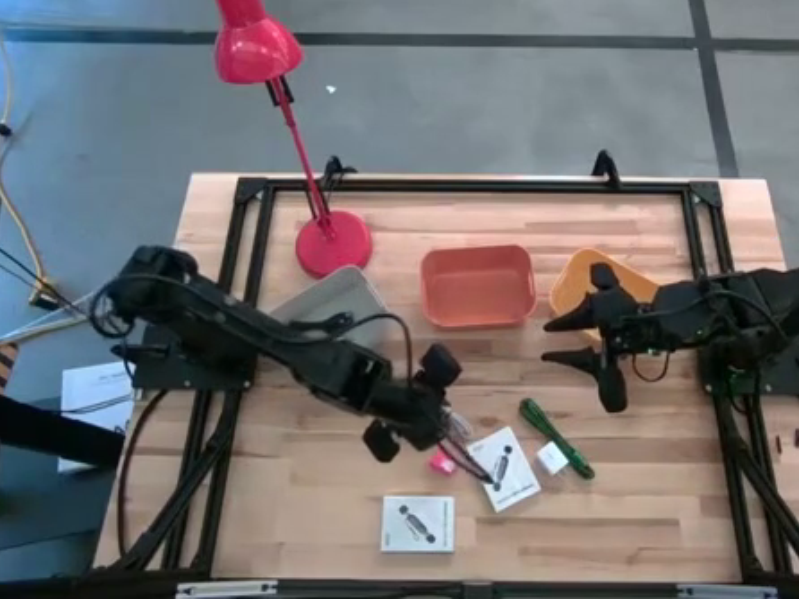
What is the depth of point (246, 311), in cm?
66.9
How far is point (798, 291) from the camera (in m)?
0.660
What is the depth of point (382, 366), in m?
0.741
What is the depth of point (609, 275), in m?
0.741
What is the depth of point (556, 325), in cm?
75.1
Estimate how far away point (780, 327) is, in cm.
86.7
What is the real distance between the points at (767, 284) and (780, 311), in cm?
3.4
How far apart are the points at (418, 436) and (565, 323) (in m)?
0.257
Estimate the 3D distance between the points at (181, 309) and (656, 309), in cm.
55.4
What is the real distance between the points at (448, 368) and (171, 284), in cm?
38.0
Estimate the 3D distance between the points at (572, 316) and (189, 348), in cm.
58.5
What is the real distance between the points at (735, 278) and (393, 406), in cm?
43.9
